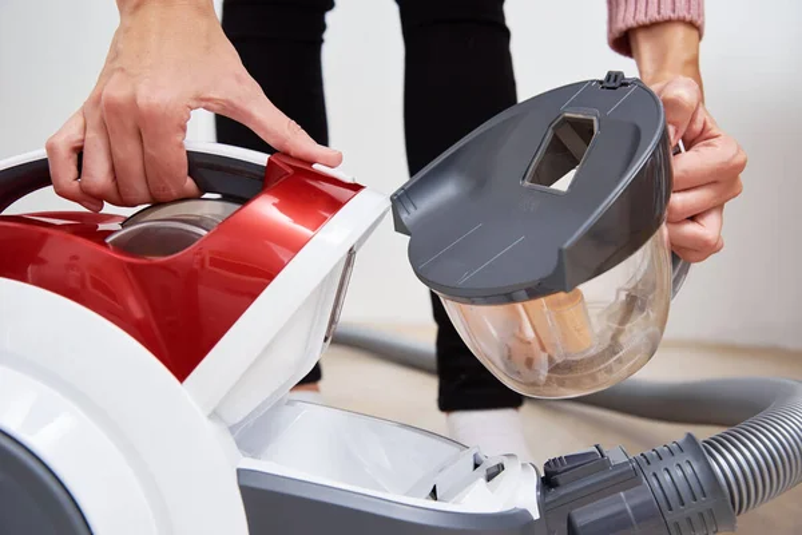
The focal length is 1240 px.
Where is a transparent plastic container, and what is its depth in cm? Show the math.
Location: (576, 328)
Edges: (480, 360), (670, 296)
Size in the image = sqrt((670 - 480)^2 + (360 - 296)^2) = 200 px
Actual size: about 11.0 cm
Distance from the camera = focal length * actual size / size in the image = 1240 * 11.0 / 200 = 68.2 cm
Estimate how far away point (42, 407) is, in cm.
61.3
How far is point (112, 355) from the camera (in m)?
0.61
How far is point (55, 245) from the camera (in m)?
0.64
